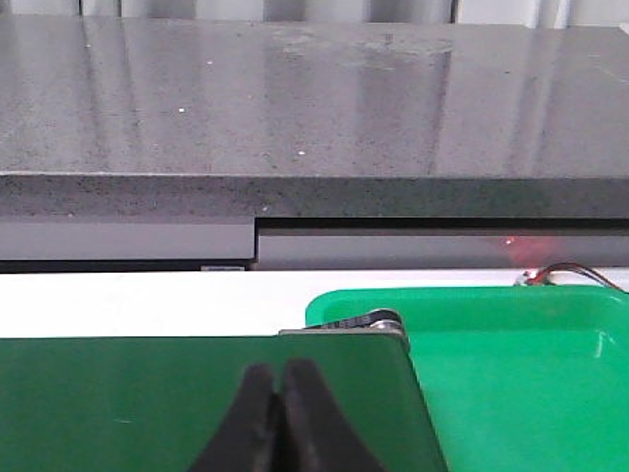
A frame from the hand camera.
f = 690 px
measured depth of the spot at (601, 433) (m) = 0.46
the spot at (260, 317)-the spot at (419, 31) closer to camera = spot at (260, 317)
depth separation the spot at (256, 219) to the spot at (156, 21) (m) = 0.45
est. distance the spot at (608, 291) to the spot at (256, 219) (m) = 0.28
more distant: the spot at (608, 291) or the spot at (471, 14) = spot at (471, 14)
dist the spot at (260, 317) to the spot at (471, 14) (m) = 0.79
